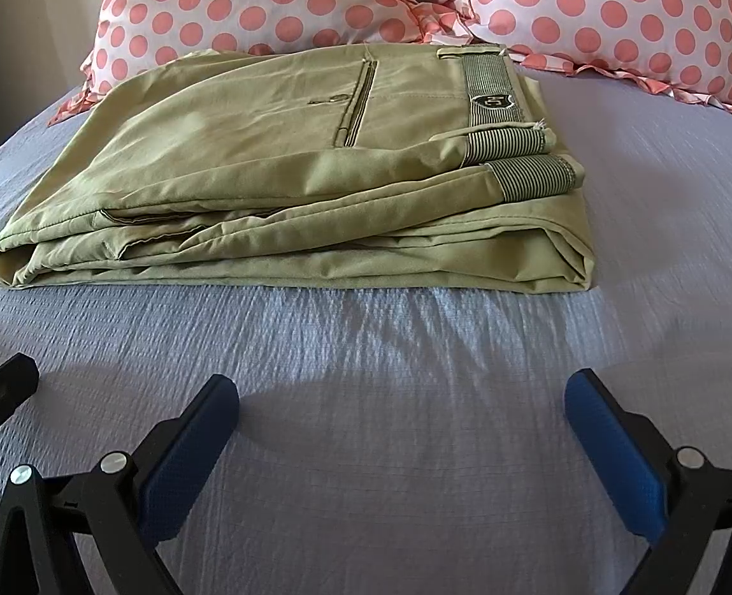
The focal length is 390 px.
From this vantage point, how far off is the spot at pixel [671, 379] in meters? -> 0.106 m
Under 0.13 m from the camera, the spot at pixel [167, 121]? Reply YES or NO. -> NO
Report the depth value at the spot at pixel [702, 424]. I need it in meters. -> 0.093 m
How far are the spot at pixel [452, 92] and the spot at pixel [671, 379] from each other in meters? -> 0.196 m
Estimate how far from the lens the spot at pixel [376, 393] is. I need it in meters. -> 0.119 m
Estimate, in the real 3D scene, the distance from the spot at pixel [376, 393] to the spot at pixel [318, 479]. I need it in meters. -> 0.032 m
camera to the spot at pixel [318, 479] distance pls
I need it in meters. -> 0.103 m
